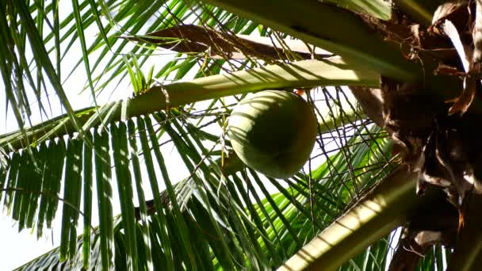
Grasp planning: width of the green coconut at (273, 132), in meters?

0.20 meters.

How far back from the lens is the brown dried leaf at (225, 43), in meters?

2.90 meters.

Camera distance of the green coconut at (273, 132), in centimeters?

256 centimeters.

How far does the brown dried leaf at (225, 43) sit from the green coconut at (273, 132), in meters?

0.42 meters.

